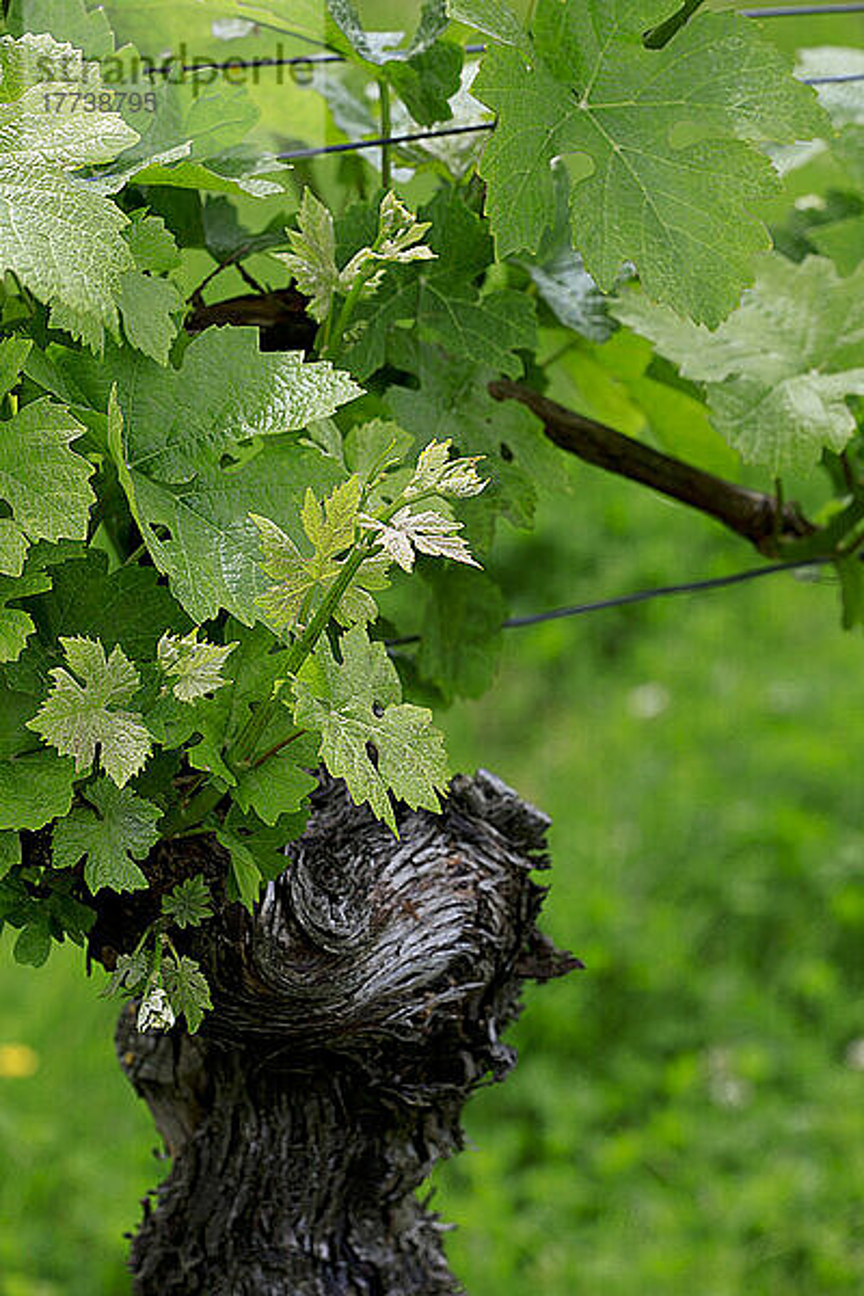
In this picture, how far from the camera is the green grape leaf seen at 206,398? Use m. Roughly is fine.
The green grape leaf seen at 206,398 appears at a camera distance of 0.91 m.
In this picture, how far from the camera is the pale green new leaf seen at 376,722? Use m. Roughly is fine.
The pale green new leaf seen at 376,722 appears at a camera distance of 0.87 m.
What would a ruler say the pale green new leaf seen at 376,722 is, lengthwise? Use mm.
At full length, the pale green new leaf seen at 376,722 measures close to 74 mm.
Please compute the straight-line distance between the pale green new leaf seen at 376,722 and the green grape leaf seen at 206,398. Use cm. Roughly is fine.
The distance of the pale green new leaf seen at 376,722 from the green grape leaf seen at 206,398 is about 15 cm.
